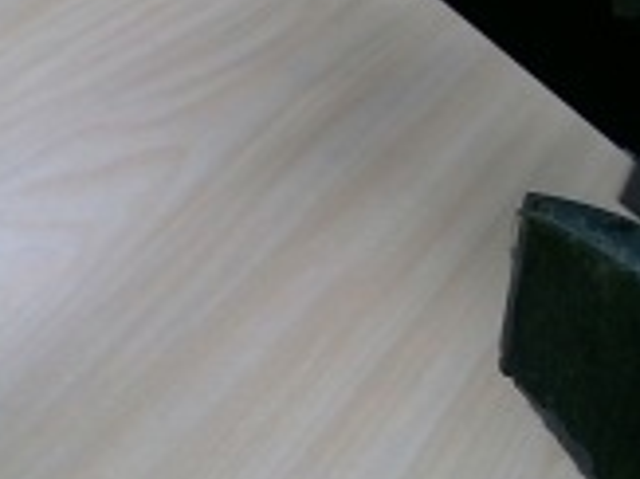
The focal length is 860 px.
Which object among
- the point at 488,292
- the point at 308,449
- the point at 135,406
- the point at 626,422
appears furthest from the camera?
the point at 488,292

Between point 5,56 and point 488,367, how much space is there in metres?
0.21

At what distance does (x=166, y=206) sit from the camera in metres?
0.30

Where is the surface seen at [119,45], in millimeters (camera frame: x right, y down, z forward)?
(-80, -78, 331)

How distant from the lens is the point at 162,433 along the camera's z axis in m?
0.25

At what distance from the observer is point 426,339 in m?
0.32

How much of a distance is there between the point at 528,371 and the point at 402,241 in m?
0.24

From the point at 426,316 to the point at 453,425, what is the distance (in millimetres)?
43

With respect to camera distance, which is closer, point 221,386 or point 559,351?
point 559,351

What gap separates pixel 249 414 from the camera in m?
0.27

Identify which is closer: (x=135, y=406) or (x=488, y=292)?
(x=135, y=406)

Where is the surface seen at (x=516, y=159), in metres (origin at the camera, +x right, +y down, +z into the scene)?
(0.088, -0.038, 0.414)

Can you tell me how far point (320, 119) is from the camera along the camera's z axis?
36.4 cm

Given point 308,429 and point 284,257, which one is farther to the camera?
point 284,257

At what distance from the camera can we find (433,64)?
42.9 cm

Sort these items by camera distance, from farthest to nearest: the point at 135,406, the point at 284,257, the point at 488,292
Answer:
1. the point at 488,292
2. the point at 284,257
3. the point at 135,406

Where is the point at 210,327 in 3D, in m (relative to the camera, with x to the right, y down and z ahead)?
(-0.036, 0.029, 0.278)

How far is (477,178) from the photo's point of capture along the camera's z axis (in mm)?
393

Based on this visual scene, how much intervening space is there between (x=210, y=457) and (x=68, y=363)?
5.0 centimetres

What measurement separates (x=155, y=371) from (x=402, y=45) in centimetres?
23.2

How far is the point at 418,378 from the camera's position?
0.31 meters

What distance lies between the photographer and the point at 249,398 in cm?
27.1
